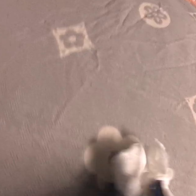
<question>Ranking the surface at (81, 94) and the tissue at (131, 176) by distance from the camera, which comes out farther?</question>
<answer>the surface at (81, 94)</answer>
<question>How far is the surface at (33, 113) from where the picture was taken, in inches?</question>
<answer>About 4.8in from the camera.</answer>
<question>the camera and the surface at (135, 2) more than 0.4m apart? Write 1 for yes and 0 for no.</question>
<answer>0</answer>
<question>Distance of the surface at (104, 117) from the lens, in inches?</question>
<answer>Roughly 5.4in from the viewpoint.</answer>
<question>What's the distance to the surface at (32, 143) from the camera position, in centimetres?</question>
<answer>About 11.2cm.</answer>
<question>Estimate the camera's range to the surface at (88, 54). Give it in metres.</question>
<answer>Its depth is about 0.163m.</answer>
